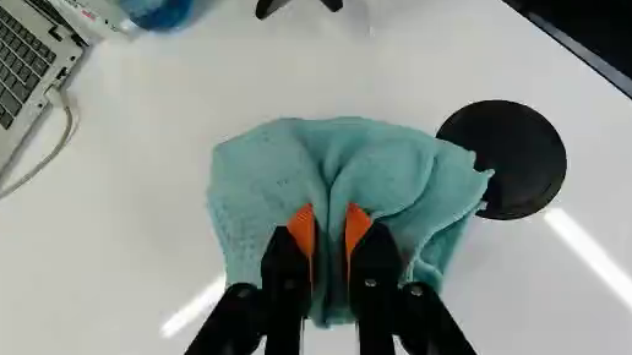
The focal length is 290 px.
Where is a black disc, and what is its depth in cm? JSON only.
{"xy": [516, 142], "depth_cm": 21.1}
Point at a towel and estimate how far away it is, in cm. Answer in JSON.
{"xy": [415, 181], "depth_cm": 18.1}
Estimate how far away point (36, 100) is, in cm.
31.2
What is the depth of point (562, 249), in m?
0.192
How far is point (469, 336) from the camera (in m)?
0.194
